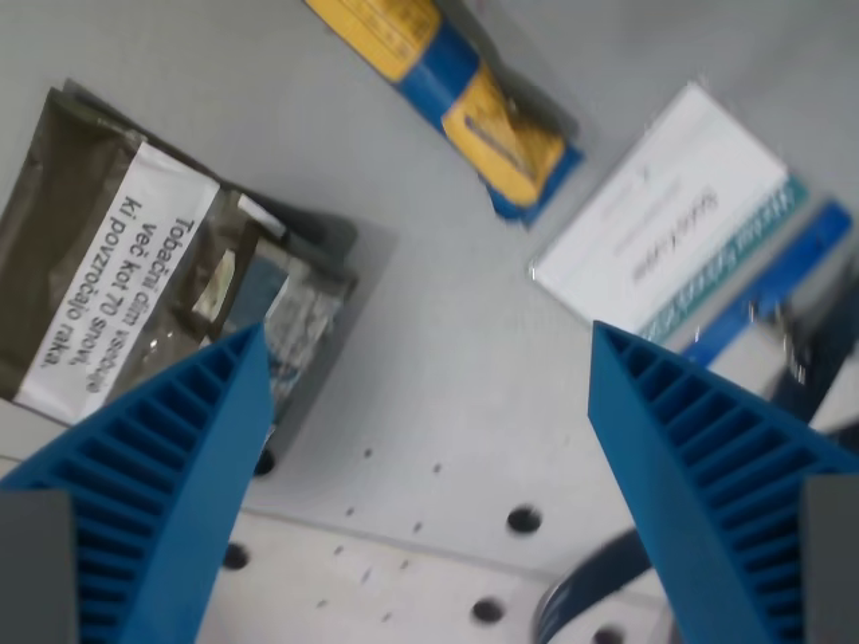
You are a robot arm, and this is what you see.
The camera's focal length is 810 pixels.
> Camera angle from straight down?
23 degrees
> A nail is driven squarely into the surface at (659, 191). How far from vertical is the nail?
1 degree
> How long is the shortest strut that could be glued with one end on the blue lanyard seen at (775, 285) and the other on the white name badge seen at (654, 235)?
10 mm
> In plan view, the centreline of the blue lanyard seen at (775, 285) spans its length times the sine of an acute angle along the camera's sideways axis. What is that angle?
39 degrees
